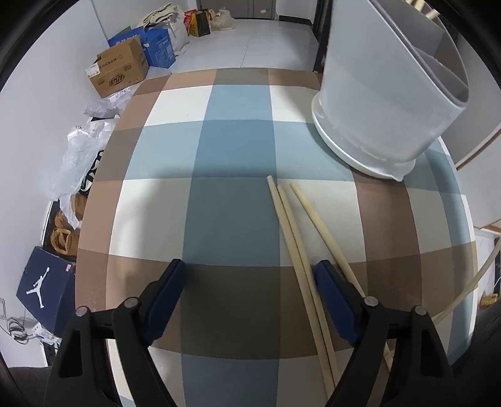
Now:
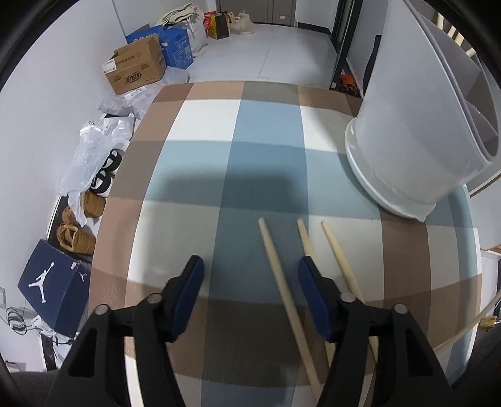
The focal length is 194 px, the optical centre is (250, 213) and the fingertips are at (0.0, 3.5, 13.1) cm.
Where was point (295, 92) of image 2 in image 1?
[265, 75]
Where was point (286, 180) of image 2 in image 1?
[255, 149]
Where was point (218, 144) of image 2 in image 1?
[191, 124]
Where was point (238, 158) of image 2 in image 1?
[209, 135]
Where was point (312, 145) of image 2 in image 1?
[280, 117]
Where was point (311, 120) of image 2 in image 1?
[280, 96]
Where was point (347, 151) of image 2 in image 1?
[314, 120]
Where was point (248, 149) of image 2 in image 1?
[219, 126]
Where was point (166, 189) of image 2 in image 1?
[143, 169]
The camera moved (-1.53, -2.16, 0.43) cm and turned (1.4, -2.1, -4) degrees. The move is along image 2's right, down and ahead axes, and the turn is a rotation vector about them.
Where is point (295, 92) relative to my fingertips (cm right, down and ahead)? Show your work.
Same point in image 1: (265, 75)
Lens distortion: too large to triangulate
Depth by eye ≈ 18.8 cm
Right of the camera ≈ 5.2 cm
Down from the camera ≈ -14.0 cm
From the fingertips = (right, down, depth) - fingertips = (5.2, -14.0, 18.8) - (0.0, 3.5, 13.1) = (5.2, -17.5, 5.7) cm
Would closing now pinch that exact spot? no
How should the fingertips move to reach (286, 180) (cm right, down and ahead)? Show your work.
Same point in image 1: (255, 149)
Lens distortion: too large to triangulate
Depth by eye ≈ 14.5 cm
Right of the camera ≈ 2.8 cm
Down from the camera ≈ -2.6 cm
From the fingertips = (right, down, depth) - fingertips = (2.8, -2.6, 14.5) - (0.0, 3.5, 13.1) = (2.8, -6.1, 1.4) cm
Would closing now pinch that exact spot? no
